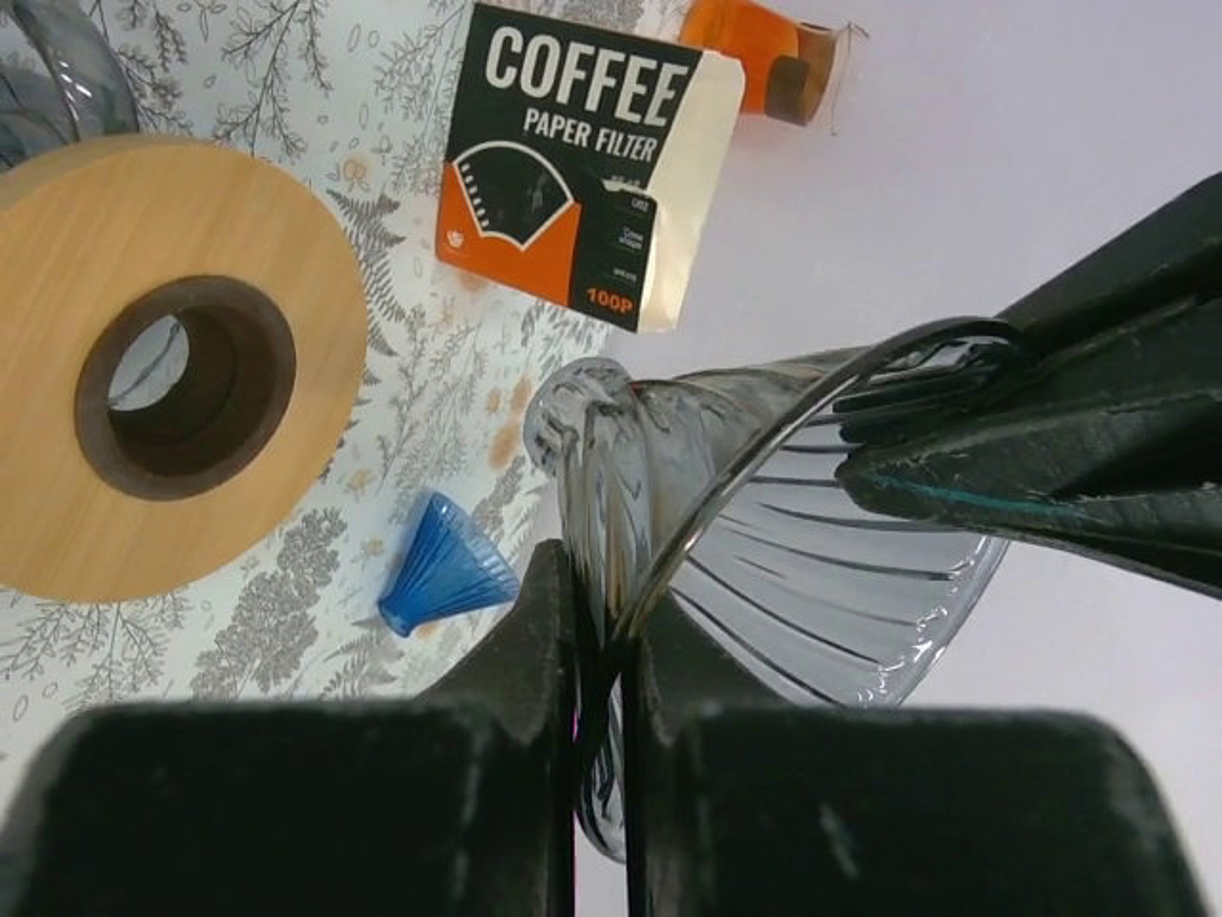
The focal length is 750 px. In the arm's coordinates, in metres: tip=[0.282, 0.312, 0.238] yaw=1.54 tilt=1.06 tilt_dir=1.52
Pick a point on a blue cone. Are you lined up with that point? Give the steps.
Blue cone: at (443, 564)
Spot straight below the gripper: (131, 329)
Gap right in the image: about 0.111 m
Gap up in the image: about -0.318 m
Image right, in the arm's axes = (cos(yaw), sin(yaw)) = (cos(1.54), sin(1.54)) = (0.031, 1.000)
Image up, in the arm's axes = (-sin(yaw), cos(yaw)) = (-1.000, 0.031)
Move = gap right * image right + gap up * image up = 0.111 * (0.031, 1.000) + (-0.318) * (-1.000, 0.031) = (0.321, 0.101) m
Target = tip + move = (0.282, 0.312) + (0.321, 0.101) = (0.603, 0.413) m
Length of the move = sqrt(0.321^2 + 0.101^2) = 0.337 m
Lined up (within 0.02 m)? 0.337 >= 0.02, so no
